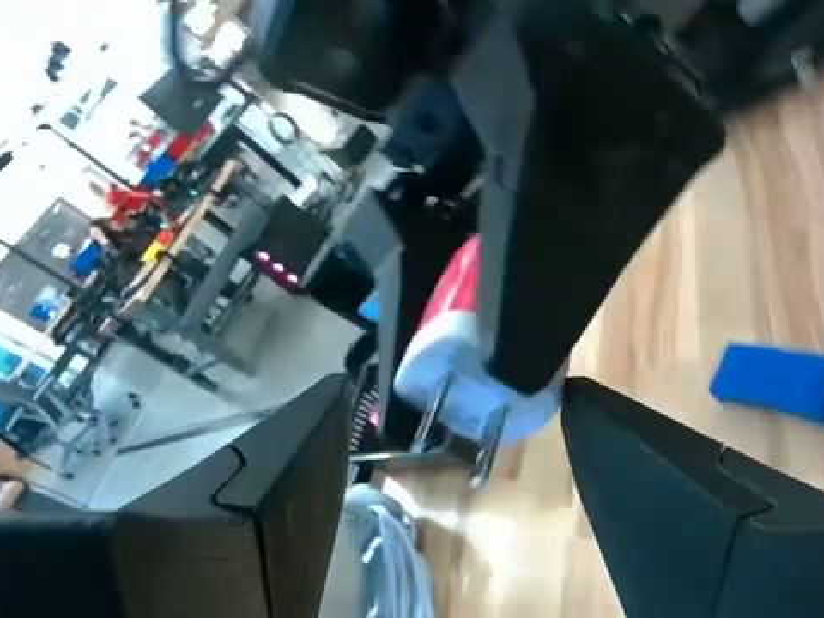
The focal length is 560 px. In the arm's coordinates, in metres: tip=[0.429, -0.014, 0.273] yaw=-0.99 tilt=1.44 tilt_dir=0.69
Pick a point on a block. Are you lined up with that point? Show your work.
Block: at (781, 381)
Spot straight below the gripper: (461, 410)
Gap right in the picture ≈ 0.077 m
Gap up in the picture ≈ 0.160 m
Picture right, in the arm's axes = (cos(yaw), sin(yaw)) = (cos(-0.99), sin(-0.99)) = (0.549, -0.836)
Picture up, in the arm's axes = (-sin(yaw), cos(yaw)) = (0.836, 0.549)
Move = gap right × picture right + gap up × picture up = 0.077 × (0.549, -0.836) + 0.160 × (0.836, 0.549) = (0.176, 0.023) m
Goal = tip + move = (0.429, -0.014) + (0.176, 0.023) = (0.605, 0.009) m
Length of the move = √(0.176² + 0.023²) = 0.177 m
Lined up (within 0.02 m)? 0.177 ≥ 0.02, so no
